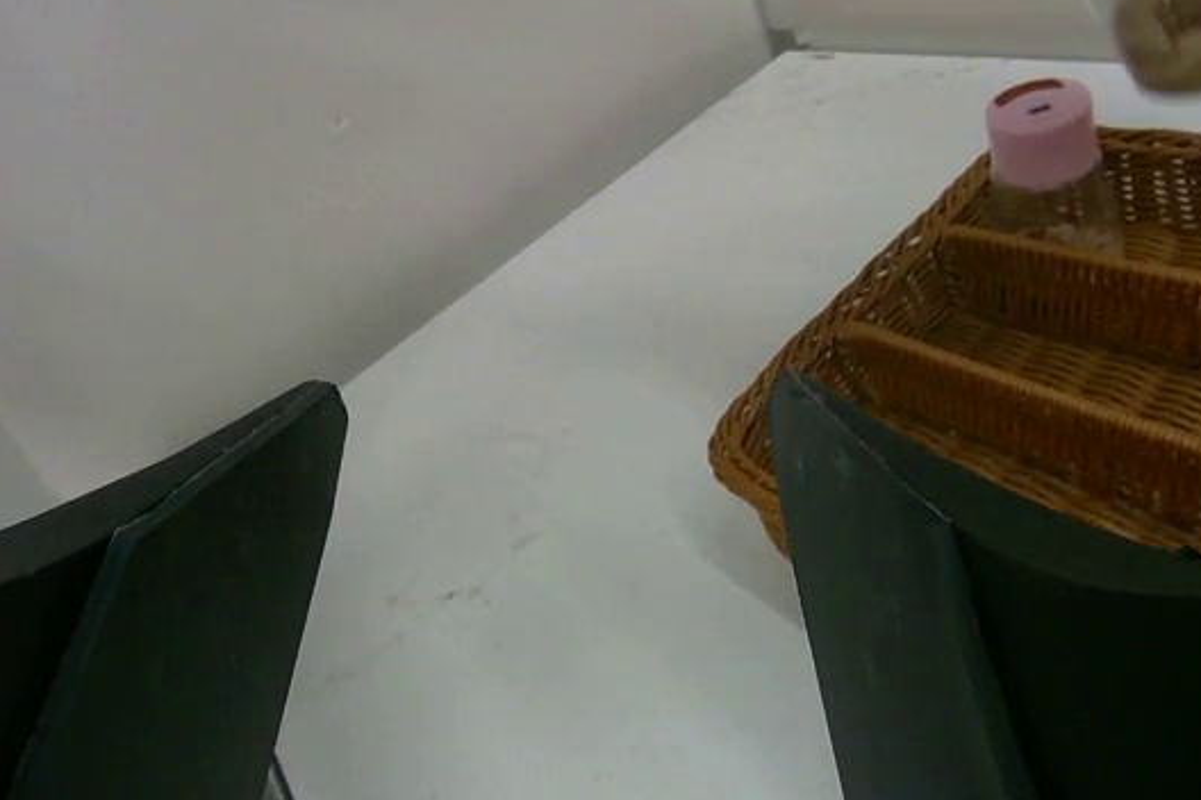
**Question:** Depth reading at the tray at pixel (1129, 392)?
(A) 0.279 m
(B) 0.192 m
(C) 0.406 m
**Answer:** C

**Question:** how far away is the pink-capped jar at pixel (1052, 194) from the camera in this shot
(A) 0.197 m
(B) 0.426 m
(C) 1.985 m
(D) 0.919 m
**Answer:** B

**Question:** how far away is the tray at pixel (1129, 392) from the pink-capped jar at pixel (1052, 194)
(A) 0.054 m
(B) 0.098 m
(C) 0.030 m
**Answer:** B

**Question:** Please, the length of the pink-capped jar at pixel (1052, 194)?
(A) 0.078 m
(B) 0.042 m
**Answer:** A

